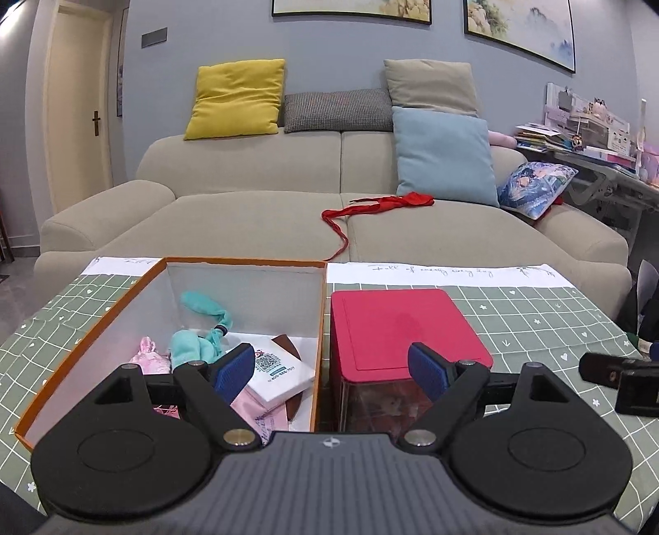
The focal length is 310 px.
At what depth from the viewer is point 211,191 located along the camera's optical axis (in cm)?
118.2

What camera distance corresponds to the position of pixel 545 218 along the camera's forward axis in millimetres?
925

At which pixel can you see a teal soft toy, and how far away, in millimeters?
(198,342), 276 millimeters

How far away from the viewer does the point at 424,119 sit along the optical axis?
107.7 centimetres

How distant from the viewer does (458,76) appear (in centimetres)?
111.0

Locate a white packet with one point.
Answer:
[280,371]

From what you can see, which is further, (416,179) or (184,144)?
(184,144)

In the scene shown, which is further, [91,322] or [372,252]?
[372,252]

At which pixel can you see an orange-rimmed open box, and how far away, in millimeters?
(130, 322), 275 millimeters

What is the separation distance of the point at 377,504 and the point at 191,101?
1.620m

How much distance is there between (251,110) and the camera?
112.6 cm

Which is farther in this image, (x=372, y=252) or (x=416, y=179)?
(x=416, y=179)

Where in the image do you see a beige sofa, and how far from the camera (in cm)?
[264, 214], 87.0 cm

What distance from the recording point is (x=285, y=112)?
1.191 meters

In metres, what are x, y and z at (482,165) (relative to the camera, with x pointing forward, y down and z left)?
(1.063, -0.436, -0.605)

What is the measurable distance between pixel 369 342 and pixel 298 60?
55.33 inches

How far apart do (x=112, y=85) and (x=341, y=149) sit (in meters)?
2.452

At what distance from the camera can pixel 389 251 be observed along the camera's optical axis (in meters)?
0.686

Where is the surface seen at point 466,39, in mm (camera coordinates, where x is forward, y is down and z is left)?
(1074, -1165, -672)

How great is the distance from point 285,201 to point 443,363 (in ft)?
3.107

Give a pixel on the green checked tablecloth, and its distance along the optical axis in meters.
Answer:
(536,317), 0.443 meters

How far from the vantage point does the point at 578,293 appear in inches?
20.16

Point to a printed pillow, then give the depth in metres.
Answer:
[536,185], 0.940 metres
